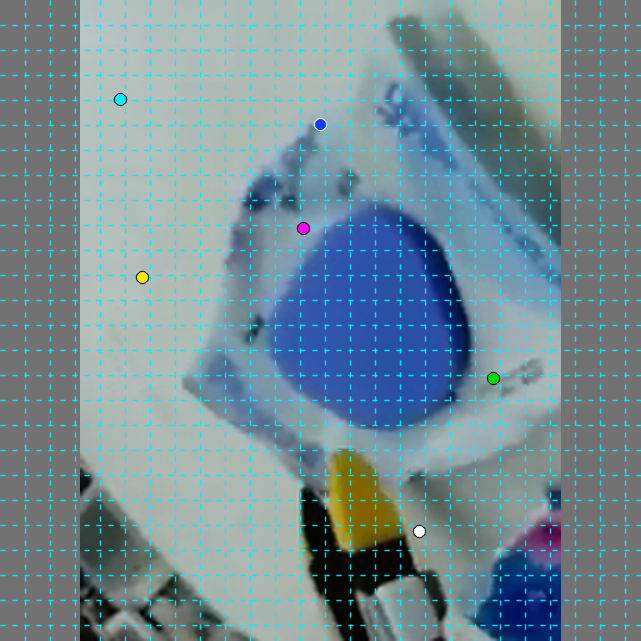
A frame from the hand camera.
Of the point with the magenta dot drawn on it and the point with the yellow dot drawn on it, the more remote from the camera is the point with the yellow dot drawn on it.
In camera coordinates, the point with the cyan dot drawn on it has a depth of 0.225 m.
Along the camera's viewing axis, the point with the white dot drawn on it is 0.268 m out.
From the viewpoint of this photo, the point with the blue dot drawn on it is 0.151 m away.
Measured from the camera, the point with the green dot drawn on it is 0.163 m away.
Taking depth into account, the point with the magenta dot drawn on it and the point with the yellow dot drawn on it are 0.155 m apart.
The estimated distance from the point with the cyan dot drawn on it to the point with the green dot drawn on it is 0.208 m.
